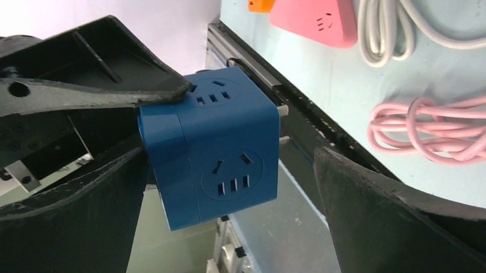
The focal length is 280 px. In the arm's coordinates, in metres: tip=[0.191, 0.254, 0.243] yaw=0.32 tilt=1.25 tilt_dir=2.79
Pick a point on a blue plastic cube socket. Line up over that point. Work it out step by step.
Blue plastic cube socket: pixel (211, 134)
Where the gripper would land: (466, 113)
Offset right in the image ≈ 0.022 m (measured in the arm's xy plane; from this camera angle, the point appears left of the landing spot)
Offset up in the image ≈ 0.017 m (measured in the arm's xy plane; from this camera angle, the point appears below the landing spot)
Image right, in the arm's axes = (cos(yaw), sin(yaw)) = (cos(0.32), sin(0.32)) = (0.949, 0.315)
Image up, in the arm's axes = (-sin(yaw), cos(yaw)) = (-0.315, 0.949)
Move = offset right × image right + offset up × image up = 0.022 × (0.949, 0.315) + 0.017 × (-0.315, 0.949) = (0.016, 0.023) m
Target = tip + move = (0.191, 0.254) + (0.016, 0.023) = (0.207, 0.277) m
Distance to move = √(0.016² + 0.023²) = 0.028 m
Already lined up (within 0.02 m)? 0.028 ≥ 0.02, so no
